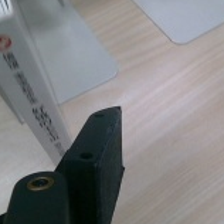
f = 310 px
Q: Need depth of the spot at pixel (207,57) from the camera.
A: ~25.1 cm
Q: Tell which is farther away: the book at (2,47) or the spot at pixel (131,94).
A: the spot at pixel (131,94)
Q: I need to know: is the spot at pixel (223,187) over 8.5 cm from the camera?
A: yes
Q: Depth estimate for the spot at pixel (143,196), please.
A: ~19.9 cm
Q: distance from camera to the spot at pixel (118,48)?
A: ~26.1 cm
